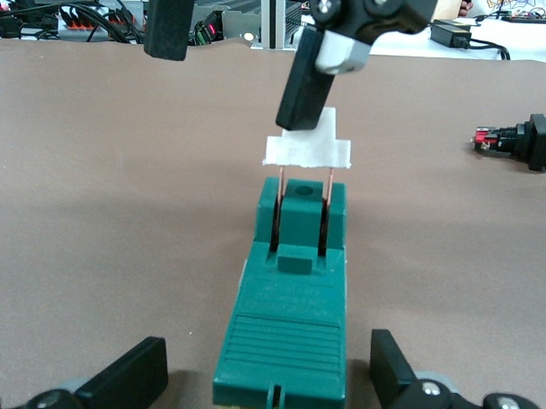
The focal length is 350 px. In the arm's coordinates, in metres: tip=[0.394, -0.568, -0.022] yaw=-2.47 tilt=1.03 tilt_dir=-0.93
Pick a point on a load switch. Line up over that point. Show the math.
Load switch: pixel (287, 306)
Spot straight below the gripper: (268, 350)
Error right in the image ≈ 0.008 m
Error up in the image ≈ -0.008 m, after correcting for the viewing angle (in raw pixels, the point is above the landing spot)
Image right, in the arm's axes = (cos(yaw), sin(yaw)) = (cos(-2.47), sin(-2.47)) = (-0.783, -0.622)
Image up, in the arm's axes = (-sin(yaw), cos(yaw)) = (0.622, -0.783)
Move = error right * image right + error up * image up = 0.008 * (-0.783, -0.622) + (-0.008) * (0.622, -0.783) = (-0.011, 0.001) m
Goal = tip + move = (0.394, -0.568) + (-0.011, 0.001) = (0.383, -0.567) m
Length of the move = sqrt((-0.011)^2 + 0.001^2) = 0.011 m
Already lined up (within 0.02 m)? 0.011 < 0.02, so yes
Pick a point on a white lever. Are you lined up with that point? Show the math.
White lever: pixel (308, 148)
Spot straight below the gripper: (268, 350)
Error right in the image ≈ 0.017 m
Error up in the image ≈ 0.055 m
Image right, in the arm's axes = (cos(yaw), sin(yaw)) = (cos(-2.47), sin(-2.47)) = (-0.783, -0.622)
Image up, in the arm's axes = (-sin(yaw), cos(yaw)) = (0.622, -0.783)
Move = error right * image right + error up * image up = 0.017 * (-0.783, -0.622) + 0.055 * (0.622, -0.783) = (0.021, -0.054) m
Goal = tip + move = (0.394, -0.568) + (0.021, -0.054) = (0.415, -0.622) m
Length of the move = sqrt(0.021^2 + (-0.054)^2) = 0.058 m
Lined up (within 0.02 m)? 0.058 >= 0.02, so no
